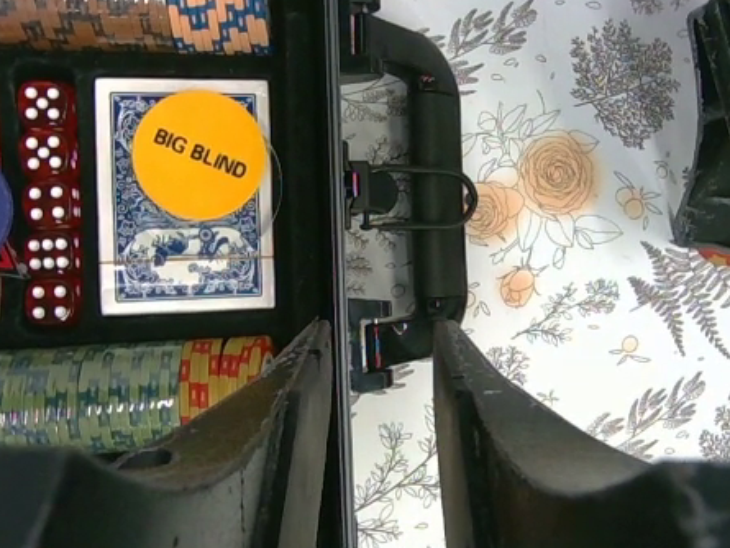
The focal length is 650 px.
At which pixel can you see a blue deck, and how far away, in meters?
(184, 263), 0.248 meters

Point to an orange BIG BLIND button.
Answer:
(199, 155)

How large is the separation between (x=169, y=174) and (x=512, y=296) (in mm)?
162

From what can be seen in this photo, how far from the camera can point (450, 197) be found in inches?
10.62

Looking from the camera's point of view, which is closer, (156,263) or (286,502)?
(286,502)

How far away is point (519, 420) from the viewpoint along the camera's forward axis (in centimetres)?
8.8

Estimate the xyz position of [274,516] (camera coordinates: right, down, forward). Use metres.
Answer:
(-0.010, 0.028, 0.076)

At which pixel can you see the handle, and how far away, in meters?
[412, 173], 0.271 meters

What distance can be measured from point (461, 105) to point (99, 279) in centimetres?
17.3

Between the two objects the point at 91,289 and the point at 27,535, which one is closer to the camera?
the point at 27,535

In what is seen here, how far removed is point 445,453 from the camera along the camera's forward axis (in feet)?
0.375

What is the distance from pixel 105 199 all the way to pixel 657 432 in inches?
10.78

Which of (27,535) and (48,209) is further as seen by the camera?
(48,209)

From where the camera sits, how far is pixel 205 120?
237 mm

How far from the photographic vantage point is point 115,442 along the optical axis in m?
0.230

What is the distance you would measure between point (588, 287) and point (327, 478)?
15.5 cm

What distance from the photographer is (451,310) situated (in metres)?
0.274

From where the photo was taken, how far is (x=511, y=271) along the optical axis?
300 mm

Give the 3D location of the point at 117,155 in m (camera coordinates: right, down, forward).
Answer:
(-0.093, -0.045, 0.244)

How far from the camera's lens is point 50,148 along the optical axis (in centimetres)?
24.1
